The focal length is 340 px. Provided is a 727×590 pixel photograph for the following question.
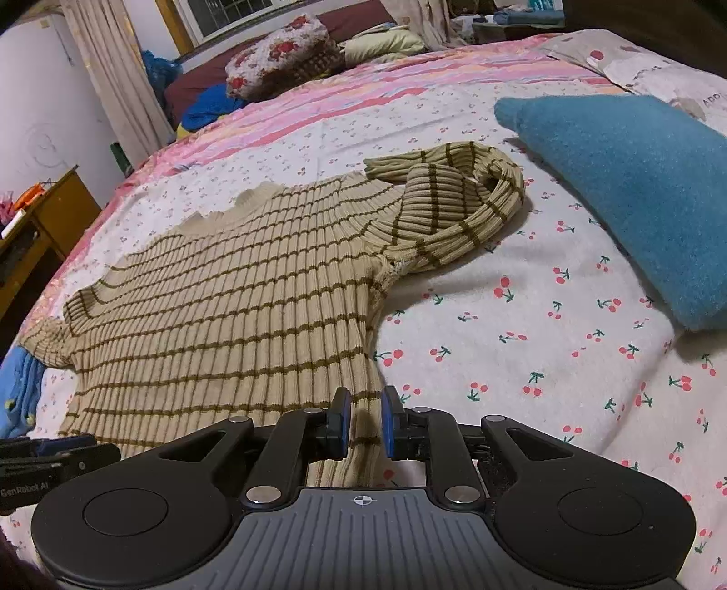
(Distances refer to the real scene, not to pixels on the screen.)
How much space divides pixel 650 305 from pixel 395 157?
27.2cm

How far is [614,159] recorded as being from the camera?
0.176m

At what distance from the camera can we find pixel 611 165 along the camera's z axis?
17.9 cm

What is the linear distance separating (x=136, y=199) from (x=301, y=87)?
794mm

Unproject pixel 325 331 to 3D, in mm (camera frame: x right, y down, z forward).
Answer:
(-25, 11, 217)

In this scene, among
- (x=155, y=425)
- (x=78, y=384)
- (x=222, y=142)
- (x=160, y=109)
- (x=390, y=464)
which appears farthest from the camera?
(x=160, y=109)

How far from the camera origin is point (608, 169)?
0.183 m

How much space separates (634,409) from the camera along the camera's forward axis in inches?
5.34

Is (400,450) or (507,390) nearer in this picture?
(400,450)

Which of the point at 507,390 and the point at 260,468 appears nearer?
the point at 260,468

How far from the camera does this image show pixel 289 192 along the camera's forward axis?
36.5 cm

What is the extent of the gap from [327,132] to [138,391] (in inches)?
19.06

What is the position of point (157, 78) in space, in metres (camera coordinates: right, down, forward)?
(-1.430, -1.630, 1.582)

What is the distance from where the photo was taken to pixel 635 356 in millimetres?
140

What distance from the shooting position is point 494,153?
0.820 ft

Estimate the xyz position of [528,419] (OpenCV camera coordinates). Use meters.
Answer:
(0.082, 0.053, 0.151)

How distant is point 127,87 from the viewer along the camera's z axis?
1464mm

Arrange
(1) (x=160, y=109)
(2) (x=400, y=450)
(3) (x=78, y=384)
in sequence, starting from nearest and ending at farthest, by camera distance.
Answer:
(2) (x=400, y=450) → (3) (x=78, y=384) → (1) (x=160, y=109)

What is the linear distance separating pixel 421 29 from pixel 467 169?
6.210 feet

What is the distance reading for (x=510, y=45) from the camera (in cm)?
79.5

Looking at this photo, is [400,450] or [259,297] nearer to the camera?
[400,450]

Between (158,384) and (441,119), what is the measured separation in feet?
1.594

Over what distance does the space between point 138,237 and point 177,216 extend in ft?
0.307
